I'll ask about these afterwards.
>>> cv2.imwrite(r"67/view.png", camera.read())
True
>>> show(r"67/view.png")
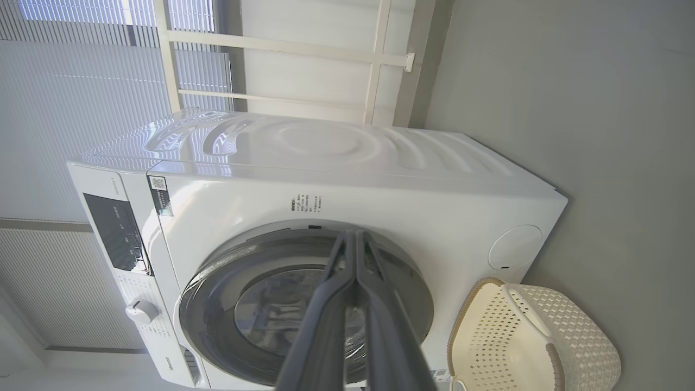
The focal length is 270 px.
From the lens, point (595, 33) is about 16.4 inches away.
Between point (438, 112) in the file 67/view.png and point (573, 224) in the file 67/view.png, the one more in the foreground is point (573, 224) in the file 67/view.png.
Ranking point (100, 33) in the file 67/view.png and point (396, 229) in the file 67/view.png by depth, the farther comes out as point (100, 33) in the file 67/view.png.
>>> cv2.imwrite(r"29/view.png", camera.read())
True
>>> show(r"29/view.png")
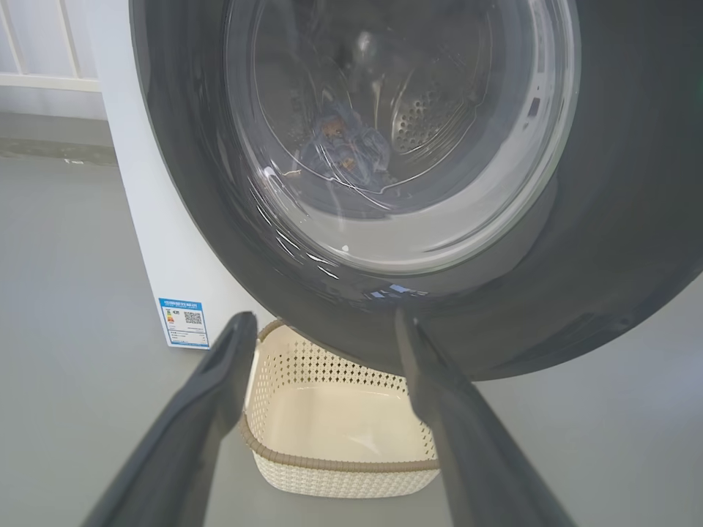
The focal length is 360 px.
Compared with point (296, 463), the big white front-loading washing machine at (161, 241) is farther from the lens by 3.9 inches.
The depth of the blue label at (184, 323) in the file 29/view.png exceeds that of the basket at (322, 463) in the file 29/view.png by 7.8 inches.
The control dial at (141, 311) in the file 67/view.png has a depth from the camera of 18.5 inches.
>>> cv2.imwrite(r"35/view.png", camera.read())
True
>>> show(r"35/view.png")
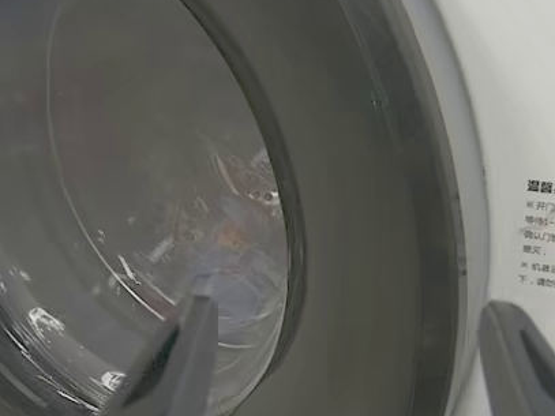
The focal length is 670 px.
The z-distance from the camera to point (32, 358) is 18.7 inches.
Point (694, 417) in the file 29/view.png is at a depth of 25.1 inches.
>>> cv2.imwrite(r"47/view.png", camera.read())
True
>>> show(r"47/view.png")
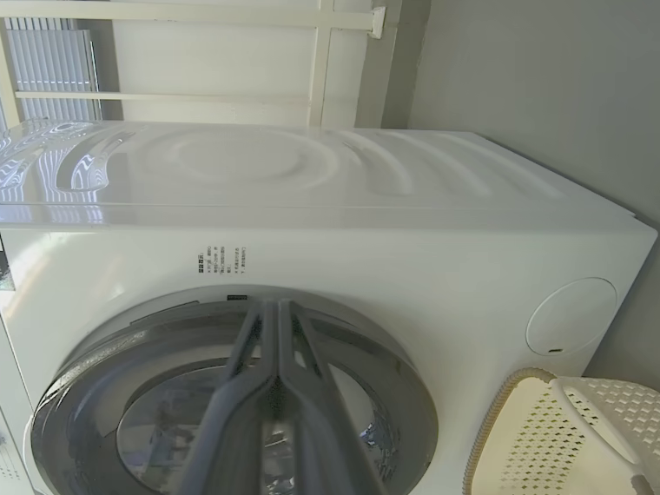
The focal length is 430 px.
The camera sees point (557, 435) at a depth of 23.1 inches.
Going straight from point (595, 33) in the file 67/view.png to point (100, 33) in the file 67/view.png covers 63.5 inches.
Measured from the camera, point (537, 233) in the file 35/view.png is 10.4 inches away.
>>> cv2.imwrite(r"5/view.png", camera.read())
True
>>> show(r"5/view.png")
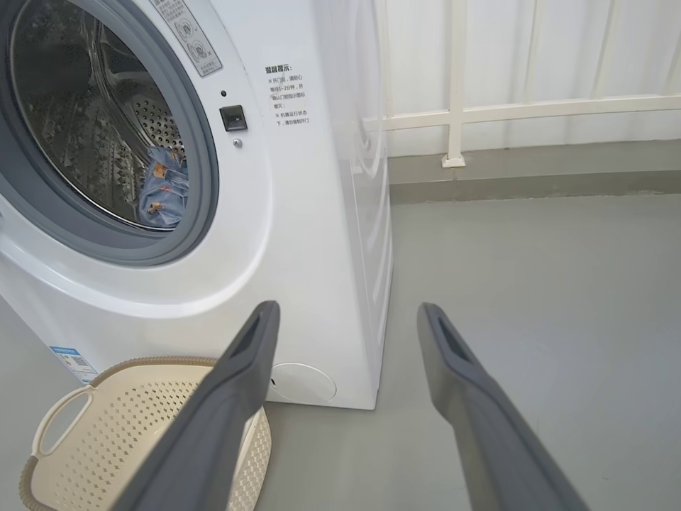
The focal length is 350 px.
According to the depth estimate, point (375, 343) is 20.3 inches from the camera.
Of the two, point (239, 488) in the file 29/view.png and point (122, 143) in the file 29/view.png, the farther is point (239, 488) in the file 29/view.png.
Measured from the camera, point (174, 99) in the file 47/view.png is 43.0 inches away.
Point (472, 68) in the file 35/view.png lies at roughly 10.2 inches from the camera.
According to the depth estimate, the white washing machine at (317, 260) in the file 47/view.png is 16.3 inches from the camera.
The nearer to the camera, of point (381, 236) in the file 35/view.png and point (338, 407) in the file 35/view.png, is point (381, 236) in the file 35/view.png.
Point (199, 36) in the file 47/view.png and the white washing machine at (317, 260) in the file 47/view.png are 35.3 inches apart.
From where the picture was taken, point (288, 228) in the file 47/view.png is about 15.3 inches away.
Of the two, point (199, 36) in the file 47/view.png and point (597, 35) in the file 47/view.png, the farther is point (199, 36) in the file 47/view.png.
